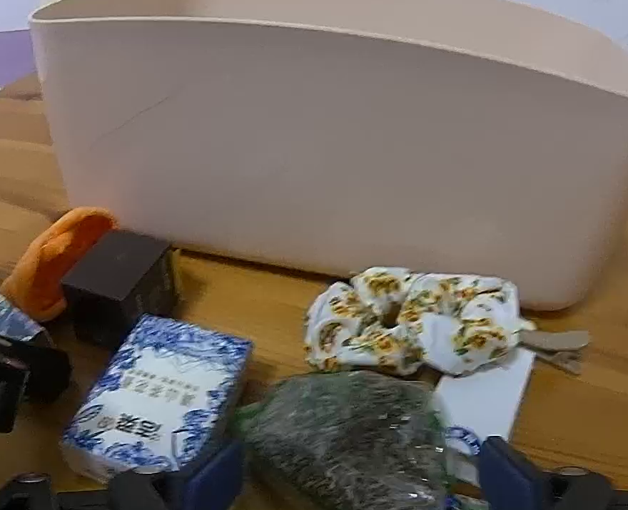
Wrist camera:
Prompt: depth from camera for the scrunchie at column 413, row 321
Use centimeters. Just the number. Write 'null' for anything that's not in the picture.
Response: 19.2

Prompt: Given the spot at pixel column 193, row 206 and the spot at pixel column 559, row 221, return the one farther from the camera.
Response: spot at pixel column 193, row 206

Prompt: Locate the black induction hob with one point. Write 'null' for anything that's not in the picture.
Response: null

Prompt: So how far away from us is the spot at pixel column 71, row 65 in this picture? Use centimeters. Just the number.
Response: 19.1

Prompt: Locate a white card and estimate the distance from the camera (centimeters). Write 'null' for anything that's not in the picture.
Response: column 484, row 392, 17.8 cm

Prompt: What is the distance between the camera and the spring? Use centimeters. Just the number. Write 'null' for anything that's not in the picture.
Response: null

